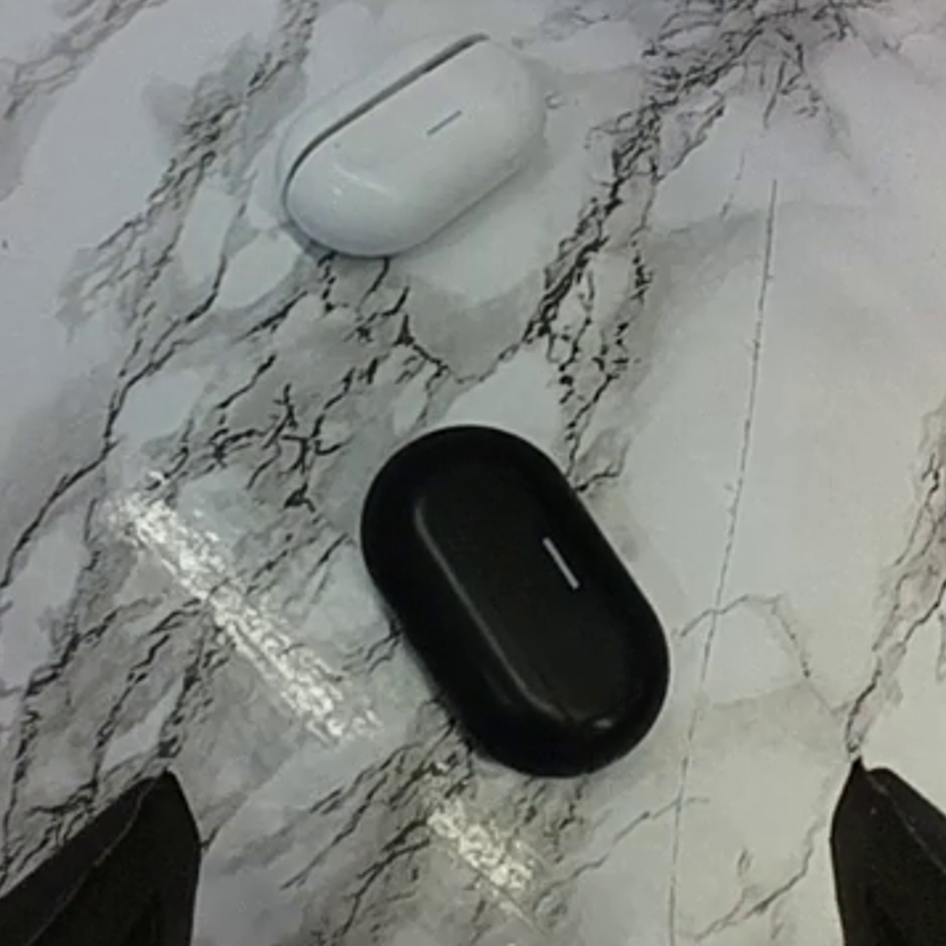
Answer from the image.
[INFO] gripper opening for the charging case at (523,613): 3.8 centimetres
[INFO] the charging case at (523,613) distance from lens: 14.4 centimetres
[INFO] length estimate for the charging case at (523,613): 6.5 centimetres
